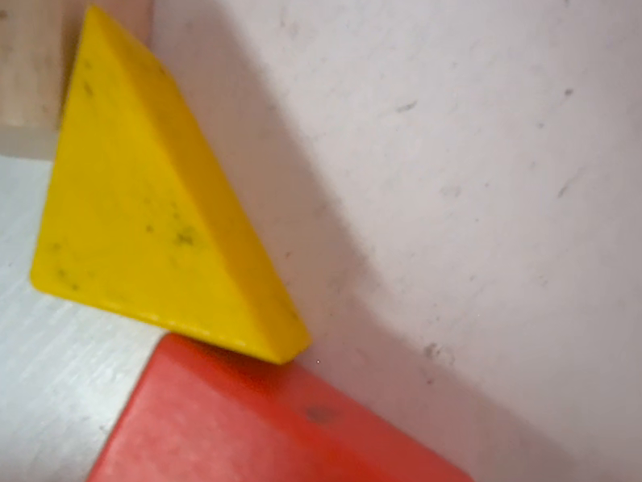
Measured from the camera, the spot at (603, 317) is 3.9 inches away.
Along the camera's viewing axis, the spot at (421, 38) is 4.2 inches out.
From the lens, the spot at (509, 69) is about 4.1 inches away.
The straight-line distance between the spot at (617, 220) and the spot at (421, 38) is 1.9 inches.
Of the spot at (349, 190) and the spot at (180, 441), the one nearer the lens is the spot at (180, 441).
